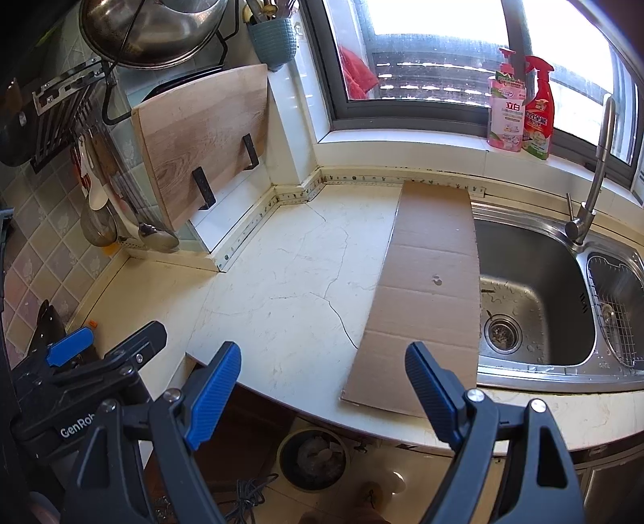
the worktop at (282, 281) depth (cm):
43.2
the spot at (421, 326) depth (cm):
31.1
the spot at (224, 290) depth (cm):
45.0
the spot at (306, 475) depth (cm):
66.4
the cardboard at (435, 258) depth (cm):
38.3
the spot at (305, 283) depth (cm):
41.8
